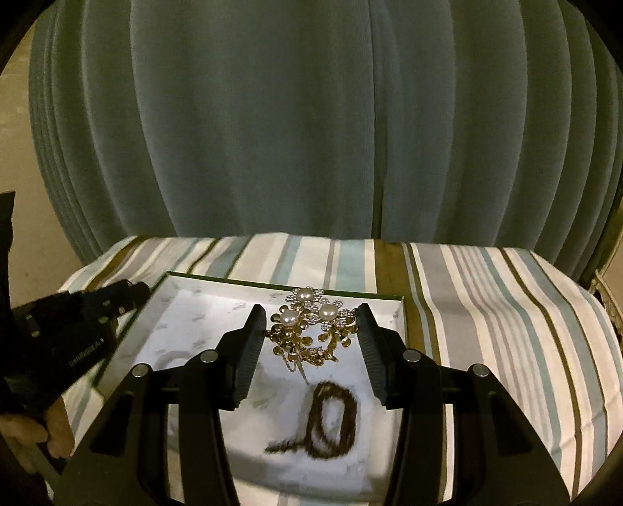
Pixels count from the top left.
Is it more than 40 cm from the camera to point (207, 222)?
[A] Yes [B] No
[A] Yes
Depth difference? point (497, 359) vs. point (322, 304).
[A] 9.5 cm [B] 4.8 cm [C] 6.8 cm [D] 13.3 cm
[C] 6.8 cm
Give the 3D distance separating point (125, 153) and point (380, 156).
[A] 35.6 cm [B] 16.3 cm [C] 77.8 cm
[C] 77.8 cm
